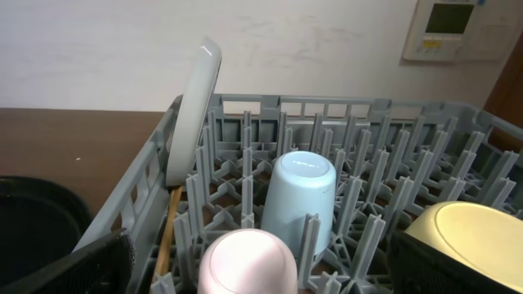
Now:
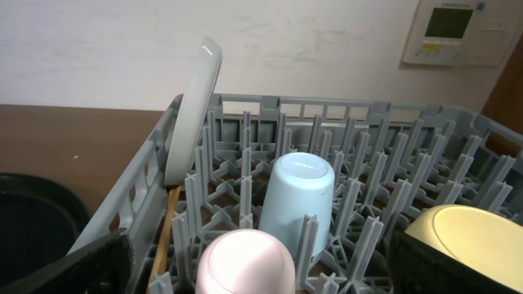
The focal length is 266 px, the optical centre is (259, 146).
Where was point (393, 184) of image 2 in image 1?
[395, 181]
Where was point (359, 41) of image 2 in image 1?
[360, 38]
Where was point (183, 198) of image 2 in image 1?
[185, 199]
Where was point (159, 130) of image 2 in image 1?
[160, 131]
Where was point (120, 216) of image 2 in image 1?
[122, 217]
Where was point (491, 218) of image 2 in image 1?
[495, 214]
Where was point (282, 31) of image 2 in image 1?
[281, 30]
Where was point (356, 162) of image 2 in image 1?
[358, 160]
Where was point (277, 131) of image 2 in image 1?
[278, 130]
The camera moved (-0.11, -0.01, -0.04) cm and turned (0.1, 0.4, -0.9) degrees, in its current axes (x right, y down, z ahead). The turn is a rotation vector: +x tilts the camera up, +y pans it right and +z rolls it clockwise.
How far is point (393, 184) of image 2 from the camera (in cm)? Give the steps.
In image 1: (395, 181)
Lens distortion: small
With the camera's turn undone = (395, 181) rotated by (-0.1, -0.4, 0.9) degrees = (392, 183)
Parallax in x = 392 - 393 = -1 px, too small to triangulate
Depth ≈ 39.1 cm
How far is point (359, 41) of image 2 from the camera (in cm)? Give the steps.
In image 1: (360, 38)
Lens distortion: small
With the camera's turn undone = (360, 38) rotated by (-0.1, -0.4, 0.9) degrees = (359, 40)
Parallax in y = 40 - 41 = -1 px, too small to triangulate
Depth ≈ 56.0 cm
